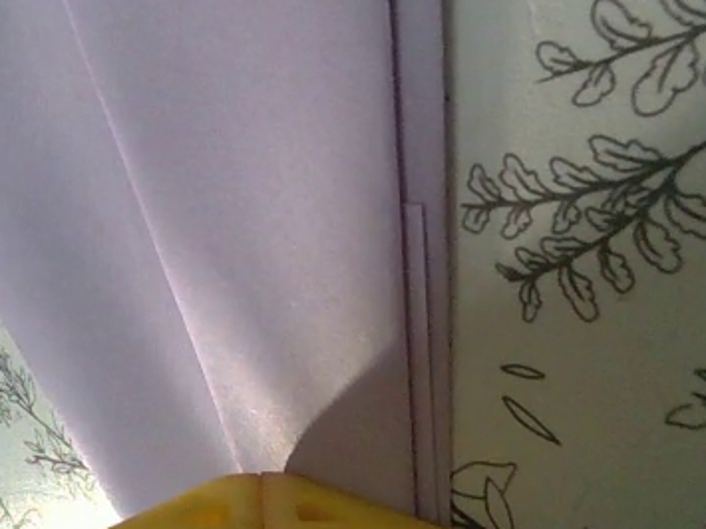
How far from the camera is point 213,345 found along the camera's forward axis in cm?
9.3

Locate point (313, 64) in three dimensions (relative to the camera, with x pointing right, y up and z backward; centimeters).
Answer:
(-0.4, 1.9, -7.5)

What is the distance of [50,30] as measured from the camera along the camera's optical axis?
3.90 inches

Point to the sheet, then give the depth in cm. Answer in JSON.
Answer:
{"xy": [172, 78], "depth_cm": 8.6}

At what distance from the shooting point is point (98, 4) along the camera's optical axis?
9.0 centimetres

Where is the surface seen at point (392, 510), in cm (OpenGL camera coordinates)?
(0.4, -2.5, -8.2)

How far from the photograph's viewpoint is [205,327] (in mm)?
93

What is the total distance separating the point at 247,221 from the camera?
85mm

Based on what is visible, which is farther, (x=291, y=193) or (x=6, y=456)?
(x=6, y=456)

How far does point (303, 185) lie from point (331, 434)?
0.089 ft

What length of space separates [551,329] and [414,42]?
0.028 m

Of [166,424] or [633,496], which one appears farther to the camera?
[166,424]

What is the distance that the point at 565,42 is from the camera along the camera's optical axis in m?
0.062

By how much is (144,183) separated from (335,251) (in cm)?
2.9

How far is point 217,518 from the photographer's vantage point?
0.264ft

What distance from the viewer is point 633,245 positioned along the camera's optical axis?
0.207 feet

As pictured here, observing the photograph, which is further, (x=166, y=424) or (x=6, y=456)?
(x=6, y=456)

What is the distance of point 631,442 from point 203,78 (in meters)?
0.054
